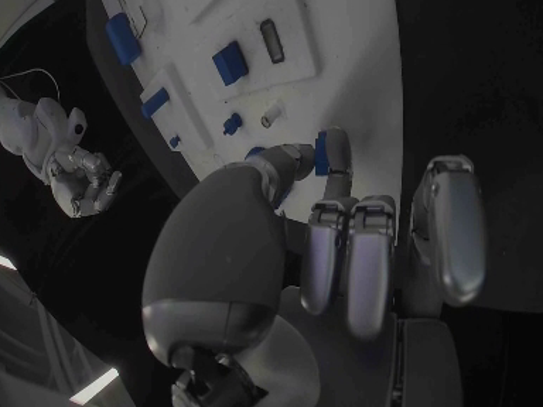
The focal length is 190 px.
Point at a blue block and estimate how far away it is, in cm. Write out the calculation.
Location: (229, 61)
Edges: (223, 48), (238, 78)
Apparent size = √((238 - 223)² + (78 - 48)²) = 34 px
Physical size ≈ 2.2 cm
Distance from the camera = focal length × physical size / apparent size = 190 × 2.2 / 34 = 12.3 cm
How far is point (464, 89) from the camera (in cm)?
8.4
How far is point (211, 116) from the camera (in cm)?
22.5
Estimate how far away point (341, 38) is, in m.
0.10
